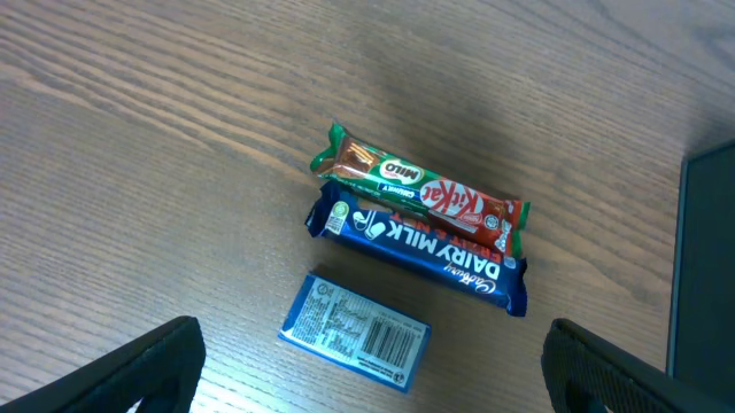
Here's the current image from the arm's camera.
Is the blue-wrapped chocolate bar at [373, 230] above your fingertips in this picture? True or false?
true

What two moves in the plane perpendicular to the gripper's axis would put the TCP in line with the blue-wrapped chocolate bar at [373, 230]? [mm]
right by 2 mm, down by 38 mm

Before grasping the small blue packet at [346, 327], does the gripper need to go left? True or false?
true

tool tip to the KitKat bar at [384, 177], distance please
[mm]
approx. 144 mm

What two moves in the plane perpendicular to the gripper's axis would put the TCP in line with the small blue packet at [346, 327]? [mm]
left by 12 mm, down by 75 mm

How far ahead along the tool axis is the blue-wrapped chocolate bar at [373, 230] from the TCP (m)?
approx. 0.123 m

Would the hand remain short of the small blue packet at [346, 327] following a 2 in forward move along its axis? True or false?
true

